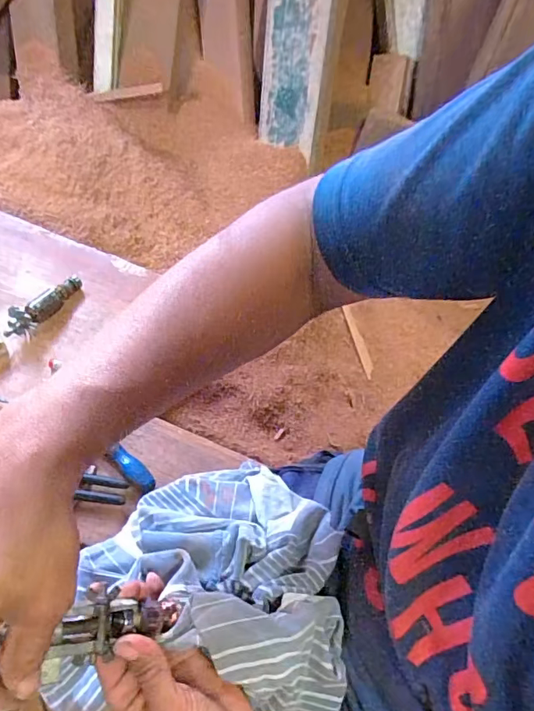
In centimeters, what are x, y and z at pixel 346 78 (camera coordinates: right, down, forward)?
(16.8, -60.8, 118.2)

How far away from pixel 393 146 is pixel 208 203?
72.0cm

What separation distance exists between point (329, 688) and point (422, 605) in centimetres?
12.5

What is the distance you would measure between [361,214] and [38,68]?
3.237 ft

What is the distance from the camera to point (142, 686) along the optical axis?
1.014 ft

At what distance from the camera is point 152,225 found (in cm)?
91.2

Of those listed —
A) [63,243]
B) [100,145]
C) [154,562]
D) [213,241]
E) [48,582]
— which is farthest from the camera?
[100,145]

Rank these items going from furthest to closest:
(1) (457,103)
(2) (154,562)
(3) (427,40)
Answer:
1. (3) (427,40)
2. (2) (154,562)
3. (1) (457,103)

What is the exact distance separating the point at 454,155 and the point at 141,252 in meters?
0.680

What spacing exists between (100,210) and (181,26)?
0.374 metres

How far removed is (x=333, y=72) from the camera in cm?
114.8

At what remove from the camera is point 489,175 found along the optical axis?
0.252m

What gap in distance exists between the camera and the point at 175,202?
0.948 metres

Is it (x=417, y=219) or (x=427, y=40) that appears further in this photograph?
(x=427, y=40)

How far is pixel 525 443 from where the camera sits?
270mm

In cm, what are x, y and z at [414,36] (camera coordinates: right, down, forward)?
(29.9, -65.8, 113.4)

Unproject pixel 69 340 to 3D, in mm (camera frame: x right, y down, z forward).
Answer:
(-294, -21, 697)

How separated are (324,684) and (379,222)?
13.90 inches

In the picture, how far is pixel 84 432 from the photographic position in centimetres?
24.1

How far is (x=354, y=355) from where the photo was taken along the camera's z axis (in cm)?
92.7

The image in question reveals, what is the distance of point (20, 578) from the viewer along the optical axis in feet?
0.707

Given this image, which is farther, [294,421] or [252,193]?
[252,193]

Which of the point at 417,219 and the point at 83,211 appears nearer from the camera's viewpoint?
the point at 417,219
